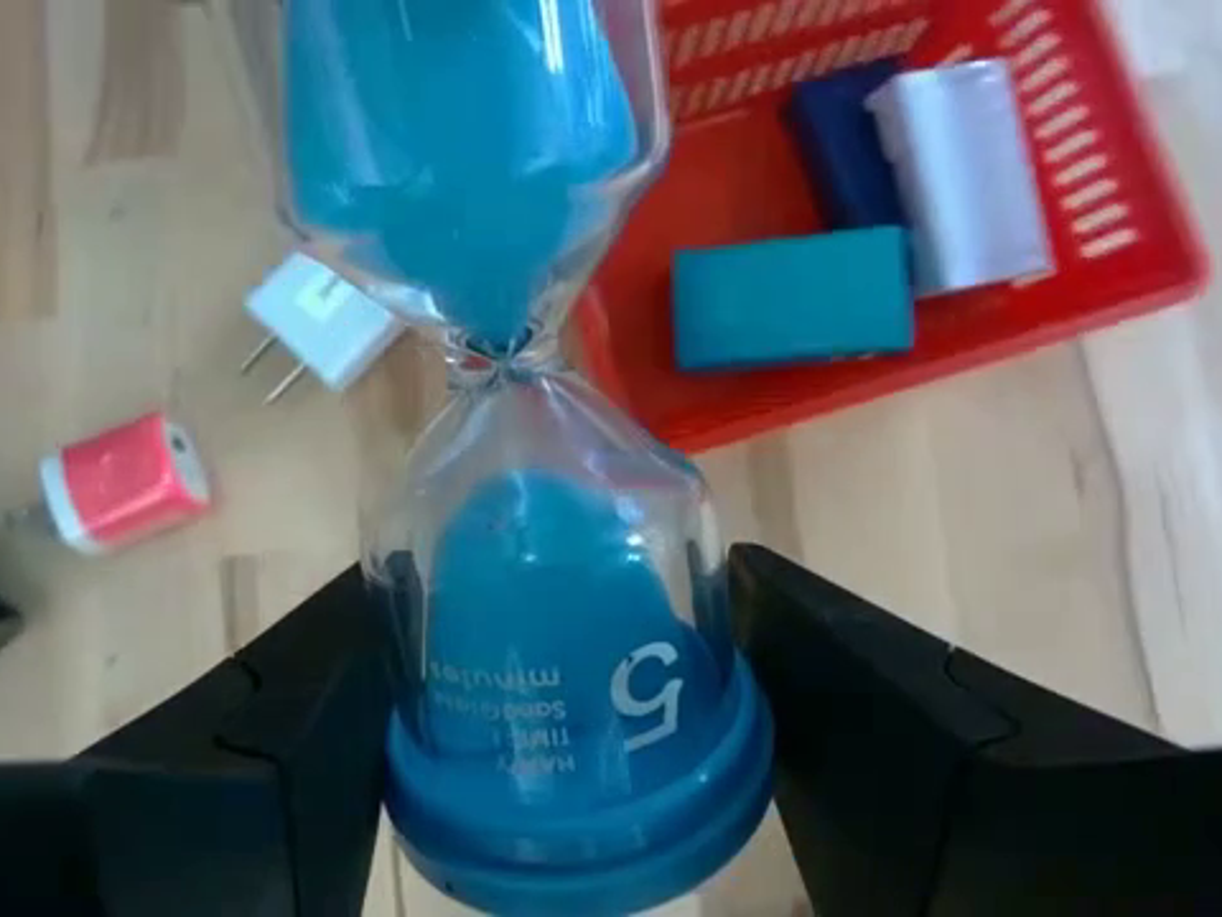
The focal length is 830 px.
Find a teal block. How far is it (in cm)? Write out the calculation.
Position in the image: (787, 301)
Edge pixels: (676, 313), (909, 287)
Size in the image = √((909 − 676)² + (313 − 287)²) = 234 px
Physical size ≈ 6.2 cm
Distance from the camera = focal length × physical size / size in the image = 830 × 6.2 / 234 = 22.0 cm
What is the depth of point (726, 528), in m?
0.25
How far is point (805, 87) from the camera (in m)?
0.25
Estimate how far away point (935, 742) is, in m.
0.06
